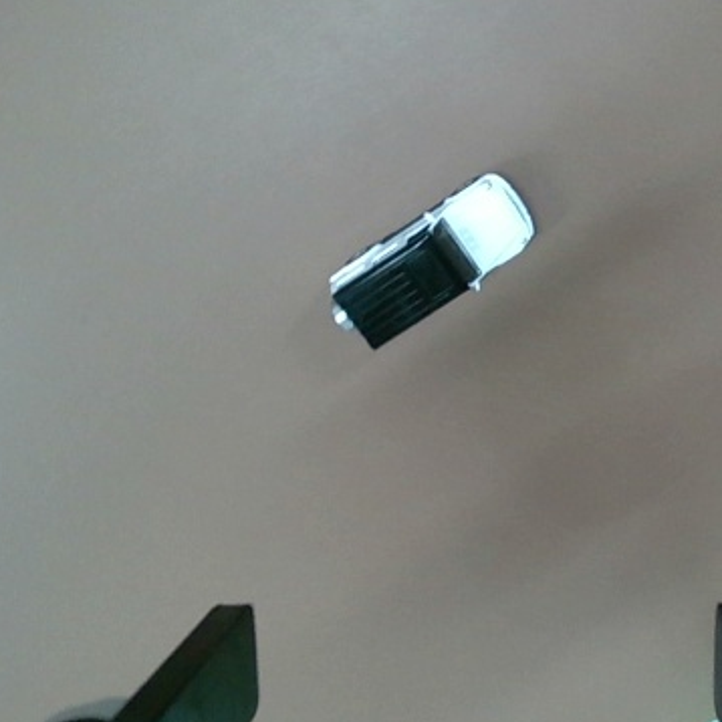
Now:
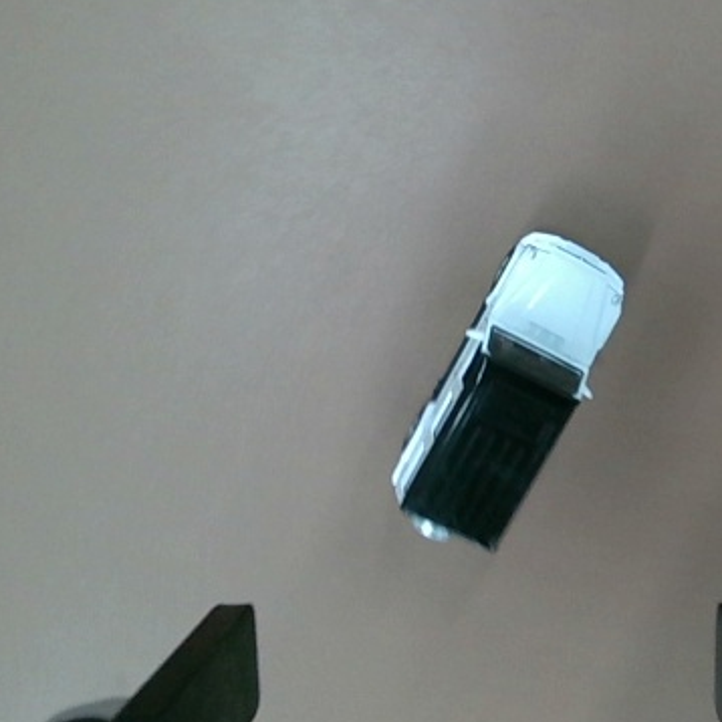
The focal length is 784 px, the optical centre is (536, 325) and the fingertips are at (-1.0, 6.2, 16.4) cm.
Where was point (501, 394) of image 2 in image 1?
[427, 260]
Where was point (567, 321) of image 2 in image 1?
[487, 238]
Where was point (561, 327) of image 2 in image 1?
[481, 240]
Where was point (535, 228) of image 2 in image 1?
[497, 172]
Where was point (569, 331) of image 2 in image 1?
[485, 245]
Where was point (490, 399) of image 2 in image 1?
[419, 259]
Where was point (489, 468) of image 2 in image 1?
[397, 300]
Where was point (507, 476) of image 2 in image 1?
[405, 310]
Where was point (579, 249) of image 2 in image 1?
[517, 198]
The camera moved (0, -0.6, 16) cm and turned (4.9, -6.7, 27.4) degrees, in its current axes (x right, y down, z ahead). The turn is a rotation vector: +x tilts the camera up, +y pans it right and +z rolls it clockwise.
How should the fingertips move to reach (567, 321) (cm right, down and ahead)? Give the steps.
Same point in image 1: (487, 238)
Lens distortion: small, but the point shifts too little to triangulate reliably
Depth ≈ 31.0 cm
Right of the camera = (x − centre x) × depth / focal length = (567 − 536) × 31.0 / 784 = 1.2 cm
Down from the camera = (y − centre y) × depth / focal length = (321 − 325) × 31.0 / 784 = -0.2 cm
From the fingertips = (right, down, depth) − fingertips = (1.2, -0.2, 31.0) − (-1.0, 6.2, 16.4) = (2.2, -6.4, 14.6) cm
If I closed now, would that point be between the fingertips? no
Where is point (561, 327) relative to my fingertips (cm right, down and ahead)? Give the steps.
Same point in image 1: (481, 240)
Lens distortion: small
With the camera's turn undone = (481, 240) rotated by (-4.9, 6.7, -27.4) degrees = (552, 318)
Parallax in x = 552 − 561 = -9 px, too small to triangulate
Depth ≈ 30.9 cm
Right of the camera = (x − centre x) × depth / focal length = (561 − 536) × 30.9 / 784 = 1.0 cm
Down from the camera = (y − centre y) × depth / focal length = (327 − 325) × 30.9 / 784 = 0.1 cm
From the fingertips = (right, down, depth) − fingertips = (1.0, 0.1, 30.9) − (-1.0, 6.2, 16.4) = (2.0, -6.1, 14.5) cm
If I closed now, would that point be between the fingertips? no
